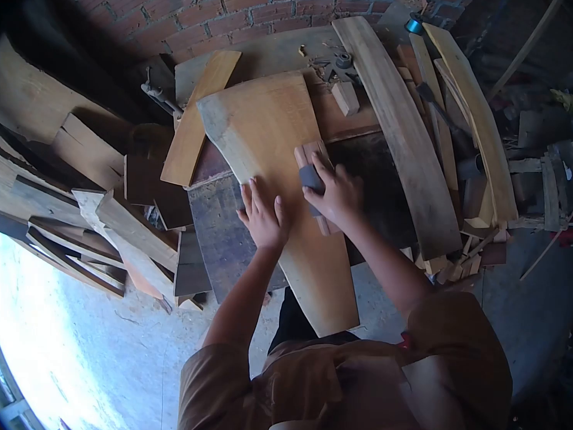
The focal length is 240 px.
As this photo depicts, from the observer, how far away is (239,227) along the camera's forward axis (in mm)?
513

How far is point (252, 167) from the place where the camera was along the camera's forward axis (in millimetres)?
486

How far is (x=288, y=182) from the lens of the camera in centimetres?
48.4

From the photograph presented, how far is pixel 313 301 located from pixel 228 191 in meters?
0.31

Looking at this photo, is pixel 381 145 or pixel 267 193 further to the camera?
pixel 381 145

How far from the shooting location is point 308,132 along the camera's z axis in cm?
48.5

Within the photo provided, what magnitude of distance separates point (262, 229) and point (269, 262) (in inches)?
2.57

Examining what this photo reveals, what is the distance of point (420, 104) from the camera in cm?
46.3

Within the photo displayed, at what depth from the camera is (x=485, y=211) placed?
1.339 feet

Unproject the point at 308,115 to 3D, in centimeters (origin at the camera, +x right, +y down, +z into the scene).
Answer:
(4.4, -21.8, 48.6)

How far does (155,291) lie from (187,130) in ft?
3.42

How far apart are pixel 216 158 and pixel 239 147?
0.212 ft

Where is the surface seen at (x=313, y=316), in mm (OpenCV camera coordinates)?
(57, 223, 483)

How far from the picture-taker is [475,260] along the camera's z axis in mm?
1144

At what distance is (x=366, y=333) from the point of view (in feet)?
3.93

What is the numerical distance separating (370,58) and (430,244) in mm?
467

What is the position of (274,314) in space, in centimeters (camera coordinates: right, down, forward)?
(-7.5, 55.4, 124.5)

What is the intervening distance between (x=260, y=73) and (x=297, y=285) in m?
0.54

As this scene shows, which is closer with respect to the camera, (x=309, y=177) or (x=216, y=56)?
(x=309, y=177)

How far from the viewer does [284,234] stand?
456 mm
